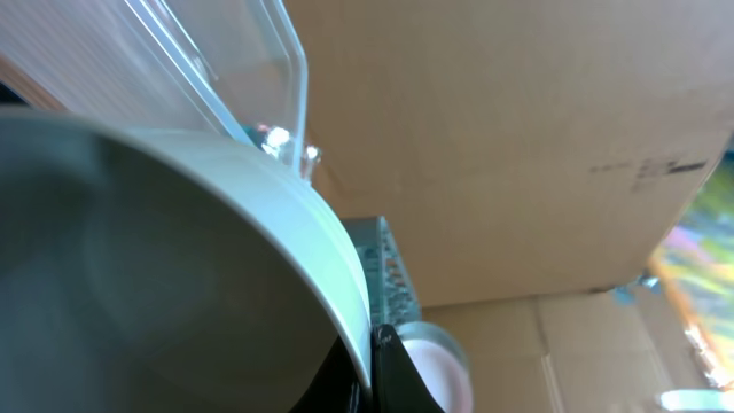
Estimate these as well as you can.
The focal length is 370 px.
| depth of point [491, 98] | 64.3 cm. |
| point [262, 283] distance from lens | 11.3 cm. |
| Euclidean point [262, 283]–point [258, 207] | 5.1 cm. |
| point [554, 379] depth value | 112.5 cm. |
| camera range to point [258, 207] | 7.0 cm. |
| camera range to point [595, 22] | 54.4 cm. |
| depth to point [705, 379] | 105.6 cm. |
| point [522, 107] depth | 65.9 cm. |
